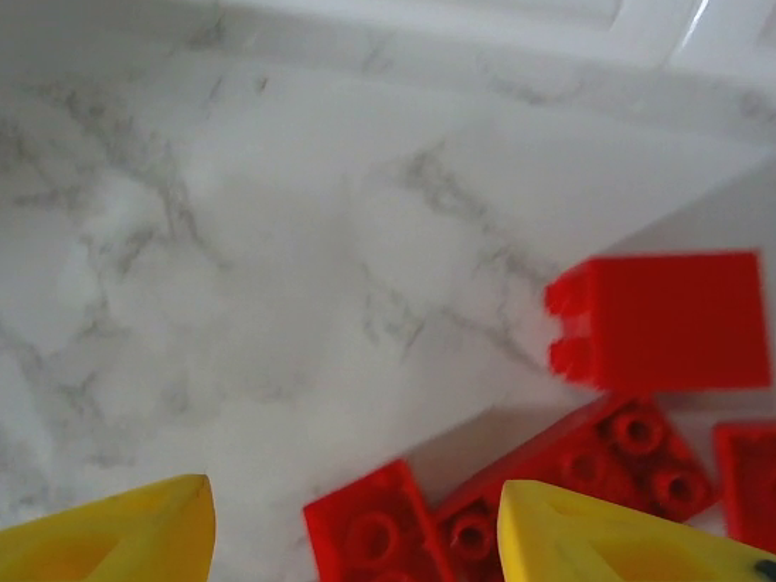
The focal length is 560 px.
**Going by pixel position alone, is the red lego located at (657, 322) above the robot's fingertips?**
yep

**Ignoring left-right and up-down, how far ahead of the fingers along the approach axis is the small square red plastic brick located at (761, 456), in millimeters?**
33

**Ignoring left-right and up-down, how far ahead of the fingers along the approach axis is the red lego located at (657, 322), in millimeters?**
44

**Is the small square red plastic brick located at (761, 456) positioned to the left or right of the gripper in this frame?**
right

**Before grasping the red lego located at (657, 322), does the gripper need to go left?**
nope

